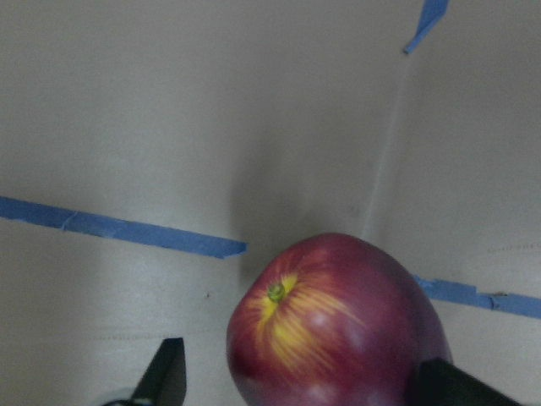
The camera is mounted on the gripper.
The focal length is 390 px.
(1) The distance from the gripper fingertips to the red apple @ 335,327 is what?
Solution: 4.6 cm.
